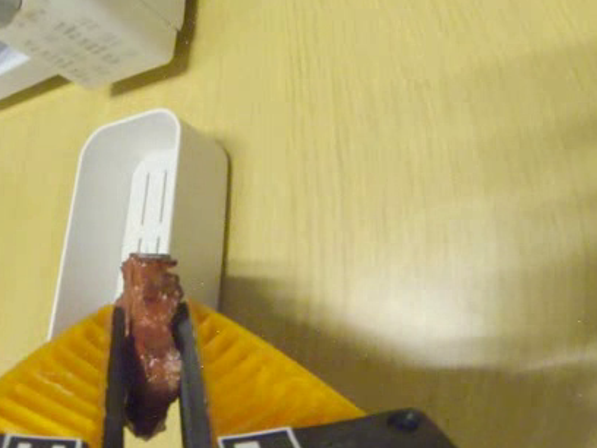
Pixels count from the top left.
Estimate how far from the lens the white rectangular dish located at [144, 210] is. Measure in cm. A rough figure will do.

25 centimetres.

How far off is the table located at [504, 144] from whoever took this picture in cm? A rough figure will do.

20 centimetres.

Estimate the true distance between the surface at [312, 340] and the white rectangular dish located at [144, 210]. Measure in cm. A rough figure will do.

12 centimetres.

